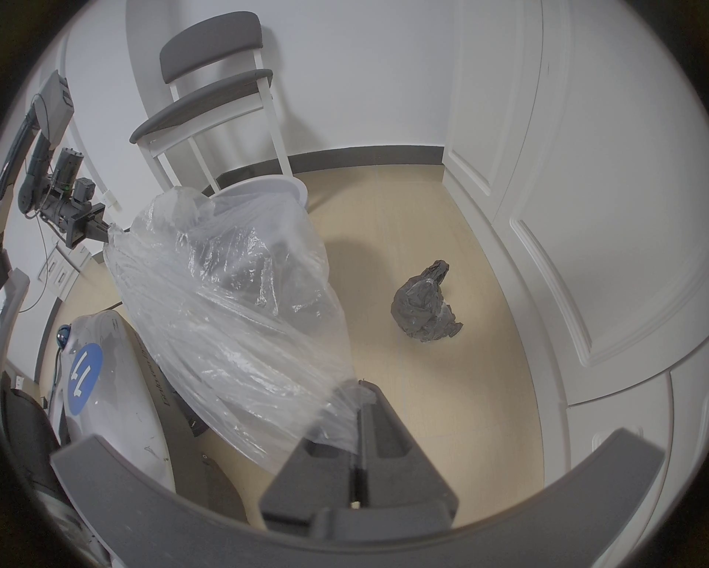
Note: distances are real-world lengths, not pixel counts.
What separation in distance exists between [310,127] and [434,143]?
0.566 m

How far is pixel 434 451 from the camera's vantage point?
0.736 ft

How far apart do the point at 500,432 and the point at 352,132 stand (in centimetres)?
106.9

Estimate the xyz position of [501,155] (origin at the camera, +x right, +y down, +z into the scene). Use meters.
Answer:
(0.316, -0.277, 0.295)

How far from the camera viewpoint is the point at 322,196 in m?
0.678

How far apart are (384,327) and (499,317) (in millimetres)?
251

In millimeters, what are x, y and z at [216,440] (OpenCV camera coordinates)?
(-269, 302, 255)

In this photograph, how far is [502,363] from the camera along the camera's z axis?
289 mm

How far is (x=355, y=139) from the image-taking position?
0.733 m

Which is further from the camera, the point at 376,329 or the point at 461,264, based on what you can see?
the point at 461,264

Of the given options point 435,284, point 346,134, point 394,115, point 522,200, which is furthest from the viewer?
point 346,134

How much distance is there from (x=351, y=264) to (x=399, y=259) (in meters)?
0.118

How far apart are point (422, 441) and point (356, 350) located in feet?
0.626

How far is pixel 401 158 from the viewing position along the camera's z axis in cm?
79.3

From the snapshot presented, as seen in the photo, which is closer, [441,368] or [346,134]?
[441,368]

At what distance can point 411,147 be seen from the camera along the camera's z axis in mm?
746

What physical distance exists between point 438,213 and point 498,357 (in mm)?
453

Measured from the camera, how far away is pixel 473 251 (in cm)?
45.6

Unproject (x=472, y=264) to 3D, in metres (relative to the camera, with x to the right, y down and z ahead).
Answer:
(0.296, -0.052, 0.431)

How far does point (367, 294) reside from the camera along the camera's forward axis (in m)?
0.406

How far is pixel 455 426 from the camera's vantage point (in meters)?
0.242

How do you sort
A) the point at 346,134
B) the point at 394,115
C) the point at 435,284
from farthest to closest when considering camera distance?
the point at 346,134 > the point at 394,115 > the point at 435,284

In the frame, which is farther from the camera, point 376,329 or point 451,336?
point 376,329
